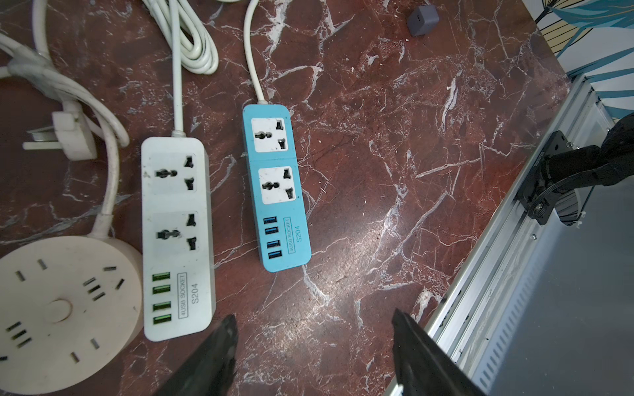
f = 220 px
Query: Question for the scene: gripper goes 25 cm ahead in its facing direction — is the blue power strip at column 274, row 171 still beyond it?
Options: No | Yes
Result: No
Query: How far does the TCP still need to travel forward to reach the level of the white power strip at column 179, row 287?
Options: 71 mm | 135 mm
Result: 71 mm
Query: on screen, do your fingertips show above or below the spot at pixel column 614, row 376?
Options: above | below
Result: above
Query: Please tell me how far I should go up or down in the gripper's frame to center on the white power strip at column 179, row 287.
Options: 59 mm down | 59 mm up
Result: 59 mm down
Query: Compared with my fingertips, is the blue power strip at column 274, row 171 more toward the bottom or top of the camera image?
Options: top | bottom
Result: top
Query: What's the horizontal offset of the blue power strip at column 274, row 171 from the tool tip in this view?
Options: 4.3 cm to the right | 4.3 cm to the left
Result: 4.3 cm to the left
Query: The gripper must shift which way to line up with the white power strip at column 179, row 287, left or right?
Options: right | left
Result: left
